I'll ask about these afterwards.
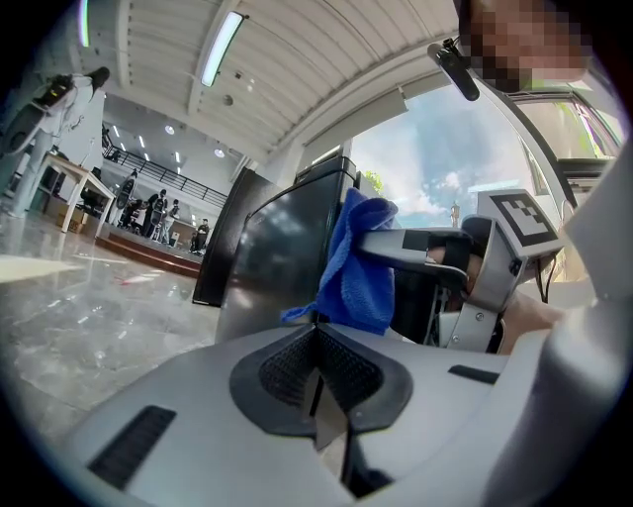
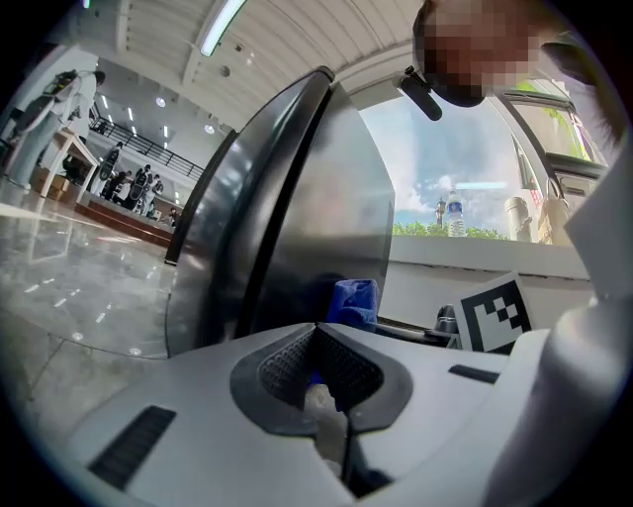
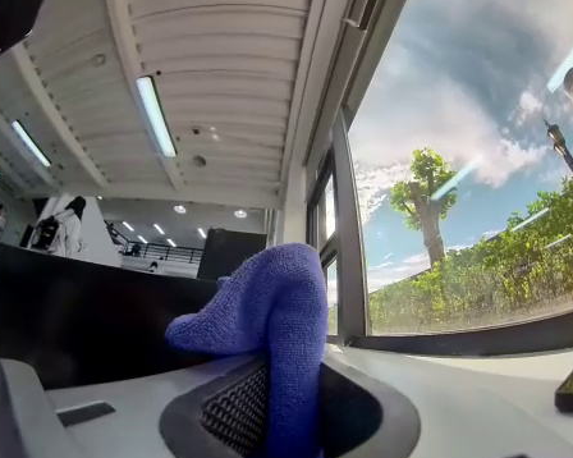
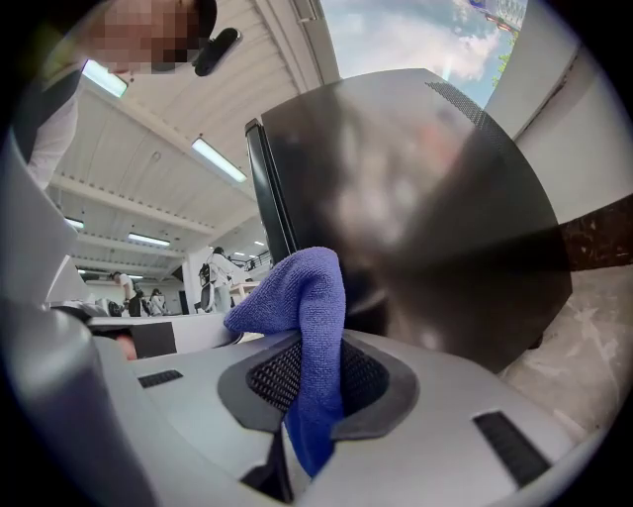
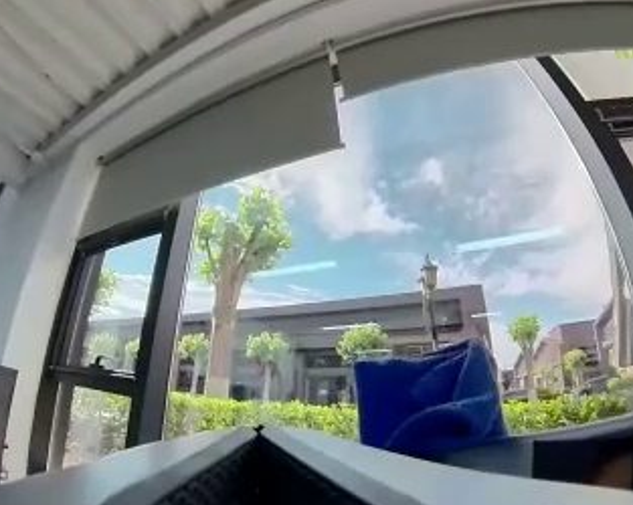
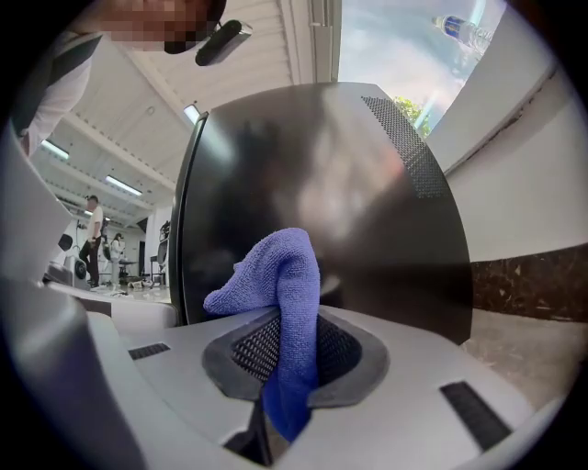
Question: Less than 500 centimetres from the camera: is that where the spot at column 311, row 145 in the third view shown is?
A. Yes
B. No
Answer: A.

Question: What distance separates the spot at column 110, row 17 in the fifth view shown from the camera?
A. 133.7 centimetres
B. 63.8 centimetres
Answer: A.

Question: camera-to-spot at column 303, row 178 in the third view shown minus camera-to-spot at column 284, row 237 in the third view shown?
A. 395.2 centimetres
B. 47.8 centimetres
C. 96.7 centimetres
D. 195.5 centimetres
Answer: B.

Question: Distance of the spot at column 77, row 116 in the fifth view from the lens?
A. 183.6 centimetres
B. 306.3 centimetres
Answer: A.

